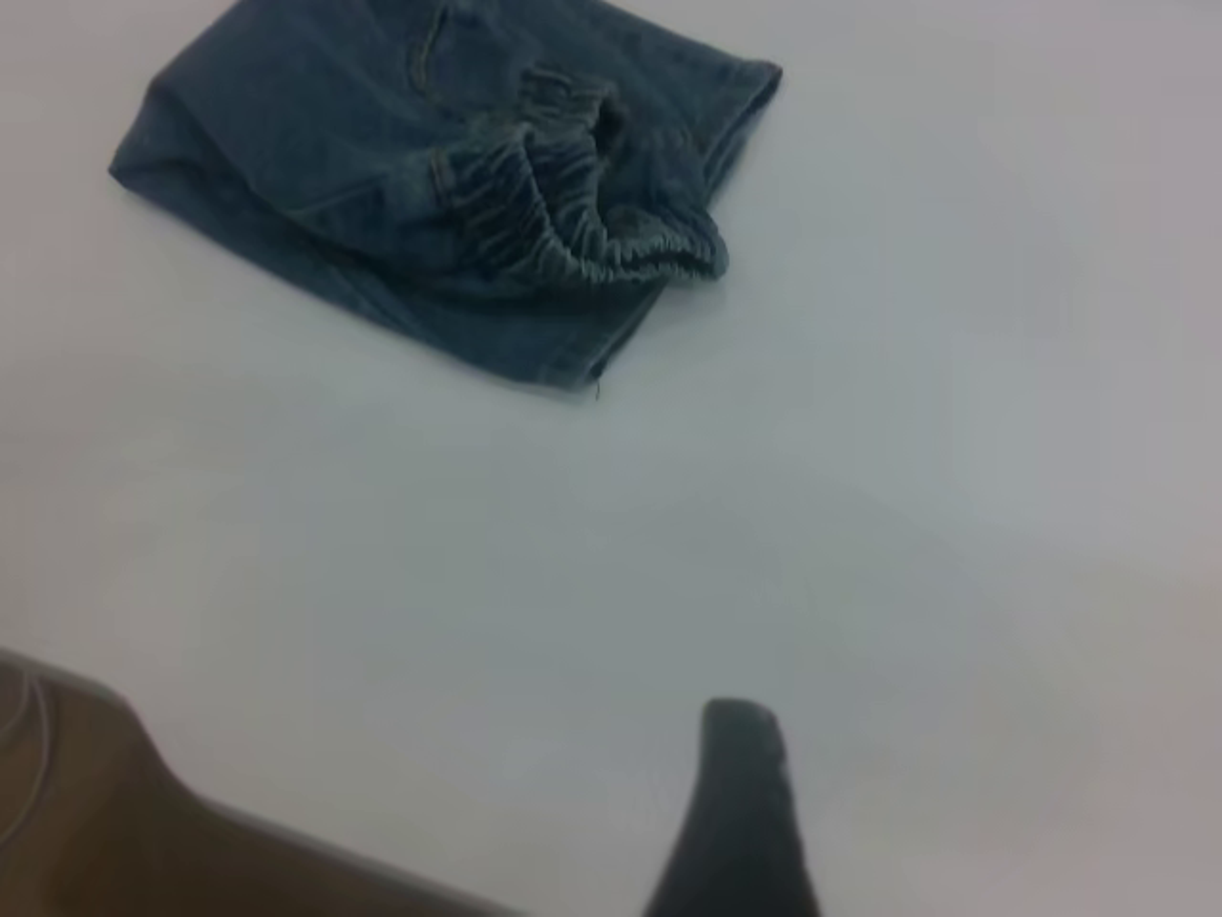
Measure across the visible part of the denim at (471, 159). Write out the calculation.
Real size ~ 27.7 cm
Edges: (180, 54), (724, 251)
Size in the image = sqrt((724 - 180)**2 + (251 - 54)**2) = 579 px
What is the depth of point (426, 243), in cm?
50.4
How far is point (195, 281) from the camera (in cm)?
54.3
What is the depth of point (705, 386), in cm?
51.2
